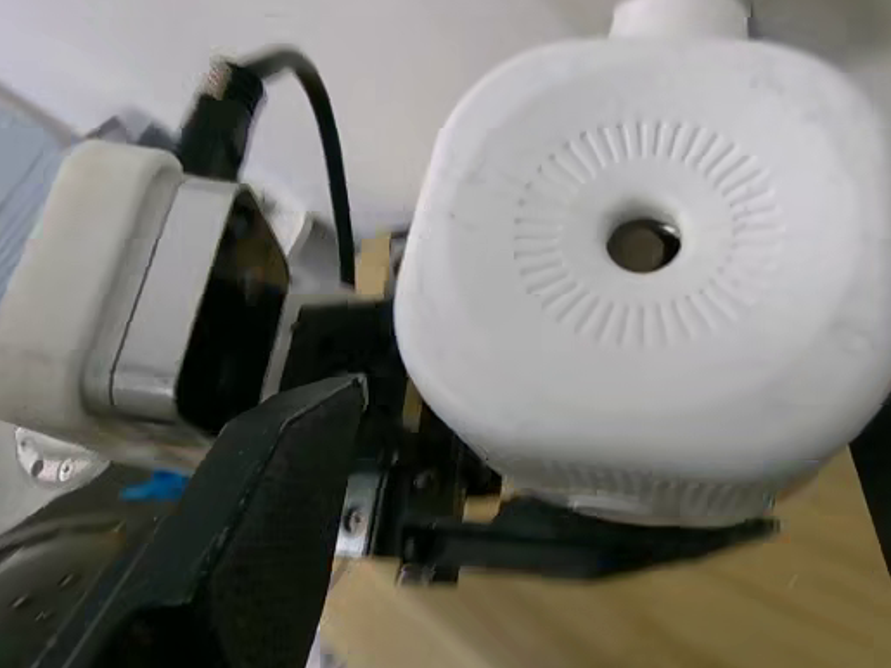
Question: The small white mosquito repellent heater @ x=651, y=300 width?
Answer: 2.4 in.

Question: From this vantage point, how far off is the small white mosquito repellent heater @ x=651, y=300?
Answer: 2.9 in.

